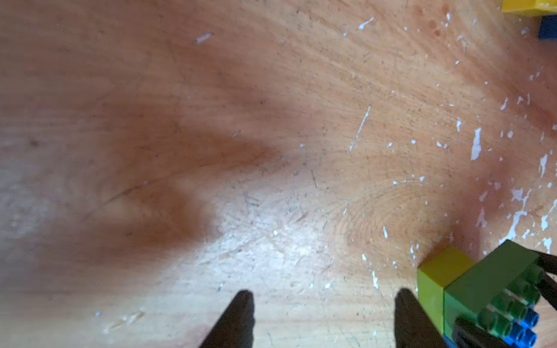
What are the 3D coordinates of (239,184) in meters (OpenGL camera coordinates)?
(-0.014, -0.003, -0.120)

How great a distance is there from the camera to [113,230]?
109mm

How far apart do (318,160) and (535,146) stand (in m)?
0.190

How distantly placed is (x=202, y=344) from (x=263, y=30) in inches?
3.60

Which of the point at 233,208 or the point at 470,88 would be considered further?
the point at 470,88

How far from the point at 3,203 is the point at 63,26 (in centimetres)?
4.9

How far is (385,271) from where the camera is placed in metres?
0.169

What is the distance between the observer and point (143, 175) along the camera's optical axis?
0.107m

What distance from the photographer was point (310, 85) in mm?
118

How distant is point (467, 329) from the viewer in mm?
161

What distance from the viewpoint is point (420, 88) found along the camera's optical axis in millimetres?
139

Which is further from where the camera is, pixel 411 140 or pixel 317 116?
pixel 411 140

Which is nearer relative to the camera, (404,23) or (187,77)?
(187,77)

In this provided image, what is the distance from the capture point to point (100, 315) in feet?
0.382

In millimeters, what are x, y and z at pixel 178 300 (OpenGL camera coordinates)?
(-37, -44, -126)

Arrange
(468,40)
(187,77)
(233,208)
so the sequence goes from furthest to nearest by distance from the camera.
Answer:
(468,40) → (233,208) → (187,77)

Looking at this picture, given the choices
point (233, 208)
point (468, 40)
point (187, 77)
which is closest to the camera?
point (187, 77)

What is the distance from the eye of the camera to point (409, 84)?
13.6 cm

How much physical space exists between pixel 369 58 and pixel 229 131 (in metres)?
0.068

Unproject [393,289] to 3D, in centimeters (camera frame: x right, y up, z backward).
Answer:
(7.0, -6.4, -17.7)

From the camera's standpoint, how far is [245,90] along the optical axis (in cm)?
10.9

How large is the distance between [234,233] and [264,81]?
5.8 centimetres

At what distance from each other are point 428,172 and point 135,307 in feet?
0.486
